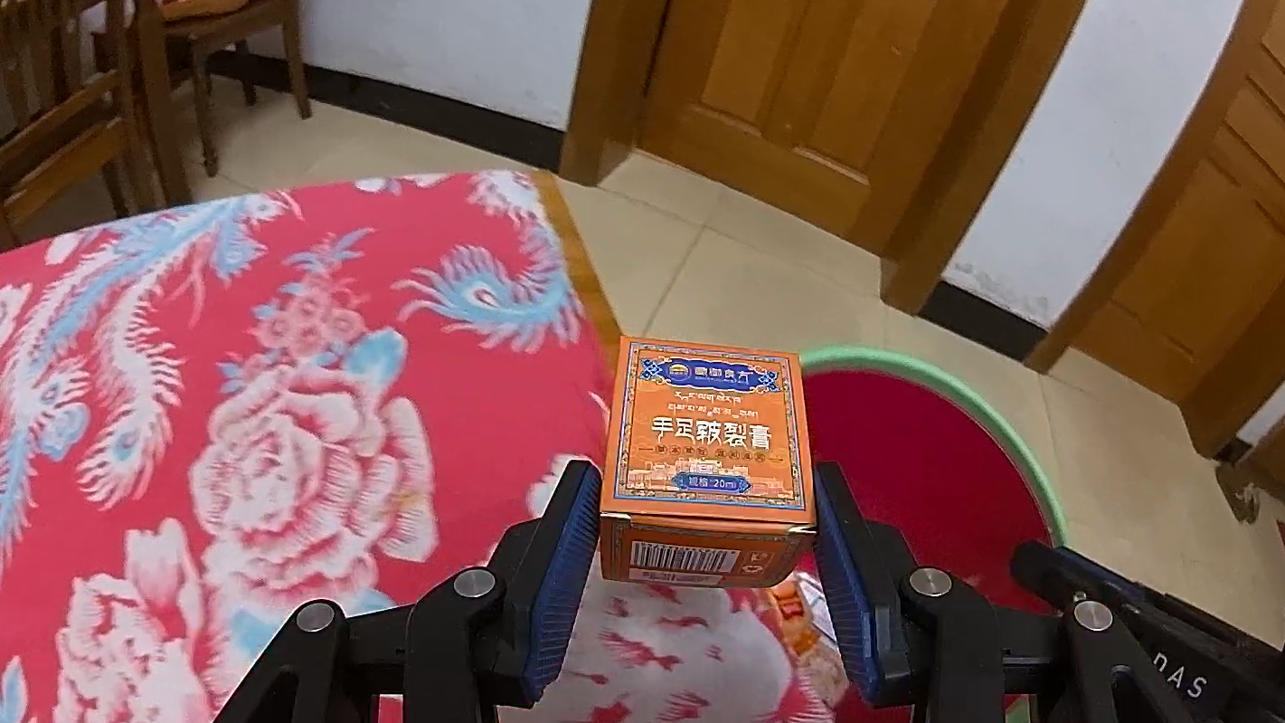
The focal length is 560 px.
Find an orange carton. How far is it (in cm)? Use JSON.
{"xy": [708, 457], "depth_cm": 11.3}
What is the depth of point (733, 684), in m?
0.167
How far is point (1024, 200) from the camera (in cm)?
110.1
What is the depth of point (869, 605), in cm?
7.4
